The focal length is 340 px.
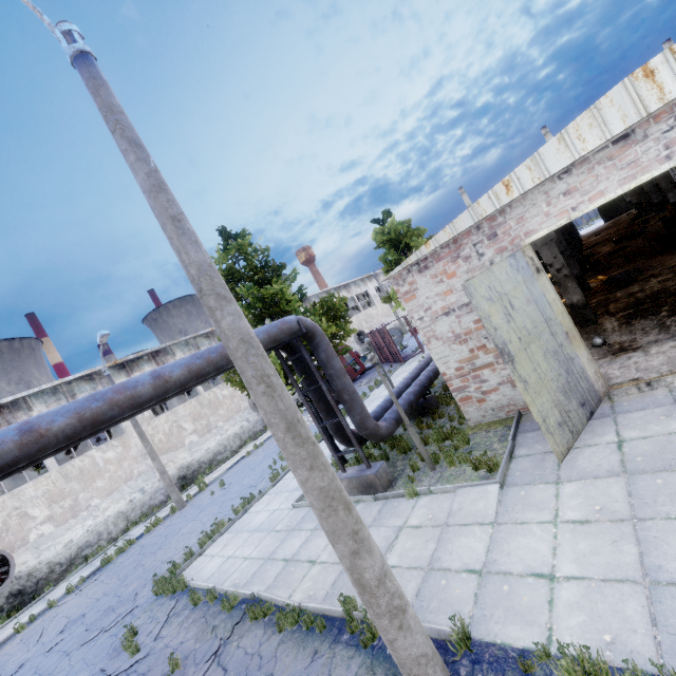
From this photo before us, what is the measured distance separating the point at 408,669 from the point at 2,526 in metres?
22.8

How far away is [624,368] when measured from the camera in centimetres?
836

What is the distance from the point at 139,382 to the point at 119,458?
785 inches

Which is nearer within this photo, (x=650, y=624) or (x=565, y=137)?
(x=650, y=624)

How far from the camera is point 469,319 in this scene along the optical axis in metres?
9.06

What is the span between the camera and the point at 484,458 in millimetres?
7320

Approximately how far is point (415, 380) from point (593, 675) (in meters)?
9.83

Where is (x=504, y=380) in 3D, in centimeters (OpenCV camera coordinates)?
(446, 115, 906)

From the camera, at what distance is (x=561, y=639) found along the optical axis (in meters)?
3.85

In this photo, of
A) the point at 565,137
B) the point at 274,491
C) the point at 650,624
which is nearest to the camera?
the point at 650,624

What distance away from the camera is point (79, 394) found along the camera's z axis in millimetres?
21297

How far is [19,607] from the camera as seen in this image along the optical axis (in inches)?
643

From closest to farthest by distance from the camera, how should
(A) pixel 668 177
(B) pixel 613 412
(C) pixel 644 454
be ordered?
(C) pixel 644 454 → (B) pixel 613 412 → (A) pixel 668 177

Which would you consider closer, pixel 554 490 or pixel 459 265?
pixel 554 490

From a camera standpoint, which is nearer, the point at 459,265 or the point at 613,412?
the point at 613,412

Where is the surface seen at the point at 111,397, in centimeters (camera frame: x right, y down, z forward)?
(-369, 97, 551)

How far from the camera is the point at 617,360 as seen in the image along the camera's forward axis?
8891mm

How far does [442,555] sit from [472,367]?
499 cm

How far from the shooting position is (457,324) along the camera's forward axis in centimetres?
928

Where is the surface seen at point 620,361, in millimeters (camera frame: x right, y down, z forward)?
(7321, 616, 8758)

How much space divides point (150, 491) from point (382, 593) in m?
23.2

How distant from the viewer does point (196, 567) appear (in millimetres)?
10680

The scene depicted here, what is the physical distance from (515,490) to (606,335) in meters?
7.32
